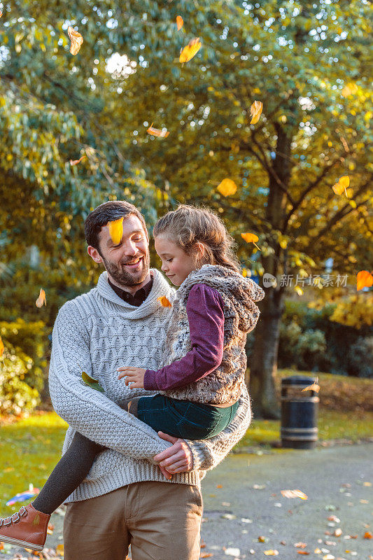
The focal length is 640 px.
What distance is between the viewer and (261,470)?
28.1ft

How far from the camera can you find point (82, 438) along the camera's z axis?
96.7 inches

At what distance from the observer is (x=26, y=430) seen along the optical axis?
1043cm

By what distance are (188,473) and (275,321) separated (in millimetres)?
10752

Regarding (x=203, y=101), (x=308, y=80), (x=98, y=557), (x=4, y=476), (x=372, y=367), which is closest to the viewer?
(x=98, y=557)

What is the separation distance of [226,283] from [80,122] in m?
7.27

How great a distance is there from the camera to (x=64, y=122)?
7.46m

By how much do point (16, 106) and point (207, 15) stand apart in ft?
12.7

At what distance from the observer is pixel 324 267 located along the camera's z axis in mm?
13734

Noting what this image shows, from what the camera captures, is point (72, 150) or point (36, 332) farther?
point (36, 332)

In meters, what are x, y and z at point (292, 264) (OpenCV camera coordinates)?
(1.69, -0.24, 10.16)

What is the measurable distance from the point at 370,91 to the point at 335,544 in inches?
293

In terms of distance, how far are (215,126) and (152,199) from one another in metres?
4.04

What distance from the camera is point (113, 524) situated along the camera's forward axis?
245 centimetres

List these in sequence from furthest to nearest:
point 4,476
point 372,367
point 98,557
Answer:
point 372,367
point 4,476
point 98,557

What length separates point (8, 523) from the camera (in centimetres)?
238

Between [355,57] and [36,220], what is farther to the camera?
[355,57]

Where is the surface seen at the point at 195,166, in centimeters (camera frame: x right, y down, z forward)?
(17, -214, 1202)

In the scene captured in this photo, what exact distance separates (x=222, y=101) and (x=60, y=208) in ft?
14.0

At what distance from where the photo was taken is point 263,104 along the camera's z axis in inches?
416

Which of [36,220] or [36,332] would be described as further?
[36,332]

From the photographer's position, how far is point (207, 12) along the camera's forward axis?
927 centimetres

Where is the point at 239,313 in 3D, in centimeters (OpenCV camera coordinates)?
(20, 13, 244)
